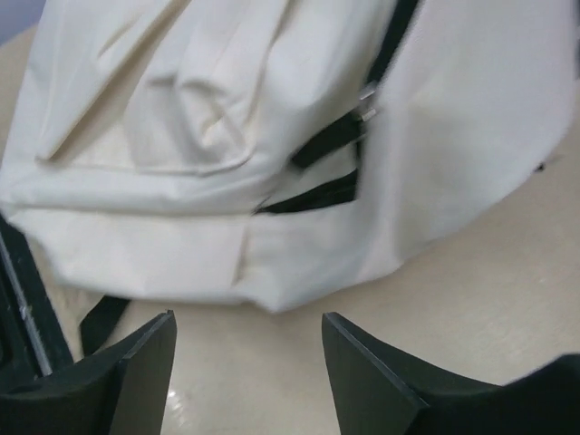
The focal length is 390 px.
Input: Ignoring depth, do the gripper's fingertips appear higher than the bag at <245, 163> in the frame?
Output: No.
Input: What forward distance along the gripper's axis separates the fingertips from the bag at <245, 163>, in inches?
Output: In the gripper's forward direction, the gap from the tips to the bag at <245, 163> measures 3.7 inches.
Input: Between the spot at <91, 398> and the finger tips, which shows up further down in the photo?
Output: In the photo, the spot at <91, 398> appears further down.
